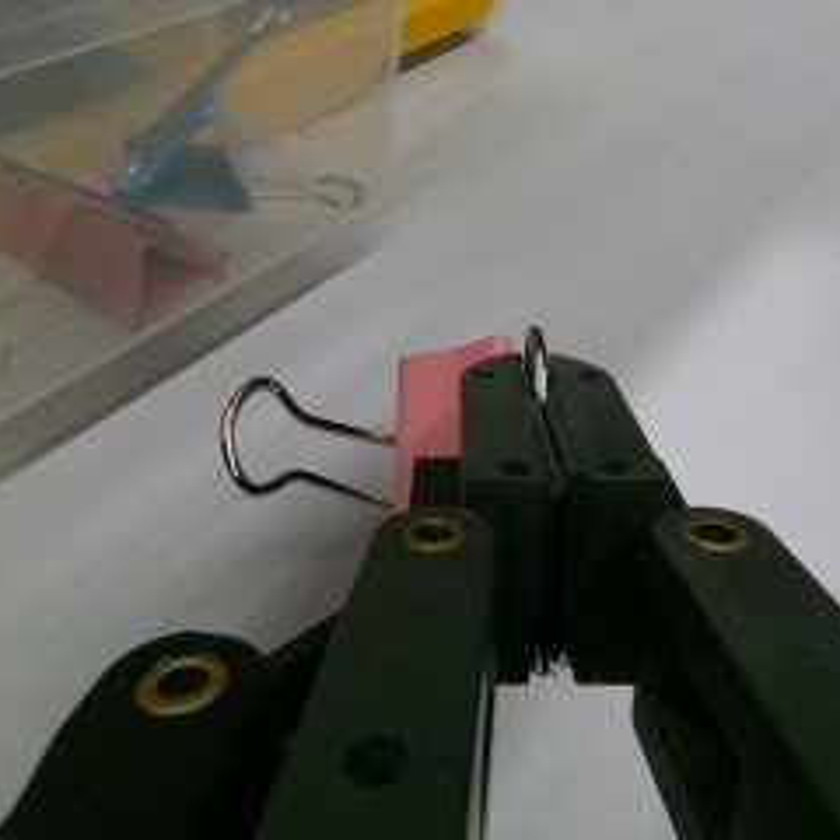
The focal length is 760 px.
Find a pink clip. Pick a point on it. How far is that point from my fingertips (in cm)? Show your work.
Where the fingertips would meet: at (544, 470), depth ≈ 11.4 cm
Pink clip: at (127, 264), depth ≈ 14.1 cm
Ahead = object depth - fingertip depth = 14.1 - 11.4 = 2.7 cm
Right of the fingertips ≈ -7.5 cm
Down from the fingertips ≈ -3.7 cm
Straight-line distance = √(ahead² + right² + down²) = √(2.7² + (-7.5)² + (-3.7)²) = 8.8 cm
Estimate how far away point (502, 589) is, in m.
0.085
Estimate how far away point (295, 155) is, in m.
0.159
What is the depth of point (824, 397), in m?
0.205
